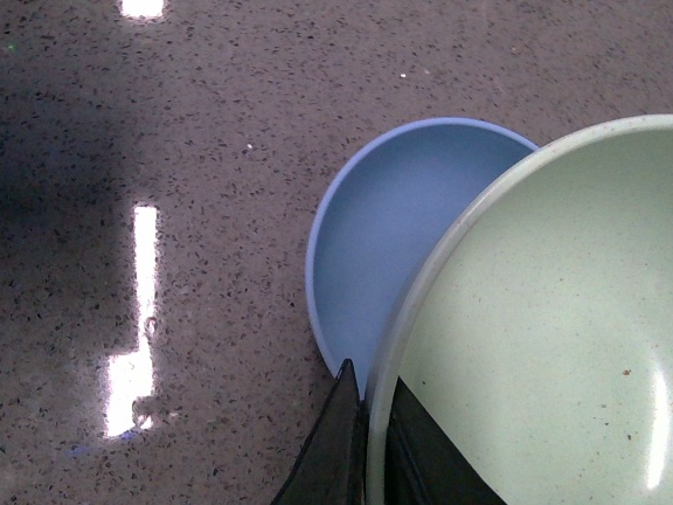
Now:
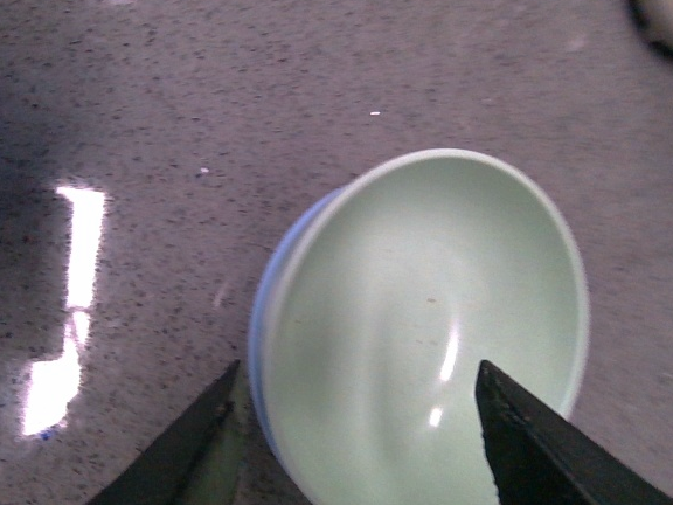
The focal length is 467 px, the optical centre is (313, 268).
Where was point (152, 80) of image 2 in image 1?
[195, 70]
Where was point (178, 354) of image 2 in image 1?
[243, 314]
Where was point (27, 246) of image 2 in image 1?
[104, 228]
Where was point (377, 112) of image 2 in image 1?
[405, 74]
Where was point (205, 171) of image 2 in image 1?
[250, 147]
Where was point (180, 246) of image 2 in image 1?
[235, 216]
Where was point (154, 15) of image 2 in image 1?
[191, 12]
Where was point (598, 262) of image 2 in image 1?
hidden
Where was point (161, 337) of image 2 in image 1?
[227, 299]
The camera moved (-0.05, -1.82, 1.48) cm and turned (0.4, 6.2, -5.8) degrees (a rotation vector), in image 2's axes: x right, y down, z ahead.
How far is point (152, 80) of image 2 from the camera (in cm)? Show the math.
Same point in image 1: (195, 70)
Lens distortion: small
With the camera's turn undone = (195, 70) rotated by (-0.4, -6.2, 5.8) degrees = (161, 54)
Parallax in y = 54 - 80 = -26 px
Pixels from centre = 54 - 268 = -214 px
Depth = (focal length * move down - pixels from centre * move ahead) / parallax = (467 * (-1.82) - (-214) * 1.48) / (-26) = (-849.94 - (-316.72)) / (-26) = -533.22 / (-26) = 20.5 cm
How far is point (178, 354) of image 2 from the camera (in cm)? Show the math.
Same point in image 1: (243, 314)
Lens distortion: small
With the camera's turn undone = (243, 314) rotated by (-0.4, -6.2, 5.8) degrees = (186, 308)
Parallax in y = 308 - 354 = -46 px
Pixels from centre = 308 - 268 = 40 px
Depth = (focal length * move down - pixels from centre * move ahead) / parallax = (467 * (-1.82) - 40 * 1.48) / (-46) = (-849.94 - 59.2) / (-46) = -909.14 / (-46) = 19.8 cm
